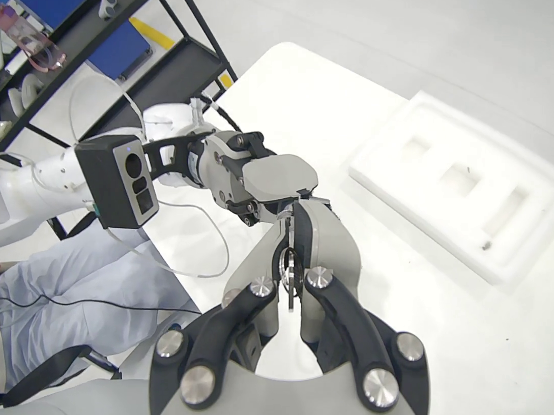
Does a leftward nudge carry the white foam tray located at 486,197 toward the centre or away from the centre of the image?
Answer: toward the centre
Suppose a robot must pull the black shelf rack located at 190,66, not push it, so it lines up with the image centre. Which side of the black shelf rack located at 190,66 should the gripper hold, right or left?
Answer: right
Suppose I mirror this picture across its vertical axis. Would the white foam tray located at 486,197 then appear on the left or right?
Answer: left
